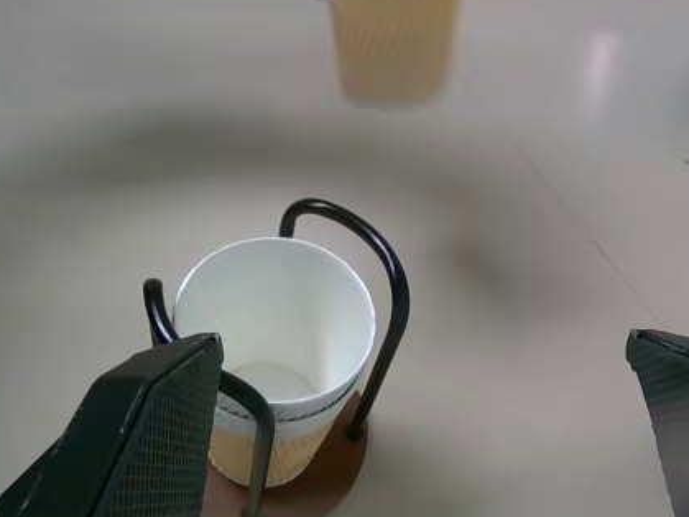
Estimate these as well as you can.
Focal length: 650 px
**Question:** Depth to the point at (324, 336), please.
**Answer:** 10.4 in.

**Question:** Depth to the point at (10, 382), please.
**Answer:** 13.0 in.

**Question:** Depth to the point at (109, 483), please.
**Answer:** 2.5 in.

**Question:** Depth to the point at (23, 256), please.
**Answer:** 15.0 in.

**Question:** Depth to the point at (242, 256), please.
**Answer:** 9.6 in.

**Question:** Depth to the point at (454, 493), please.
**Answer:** 12.7 in.

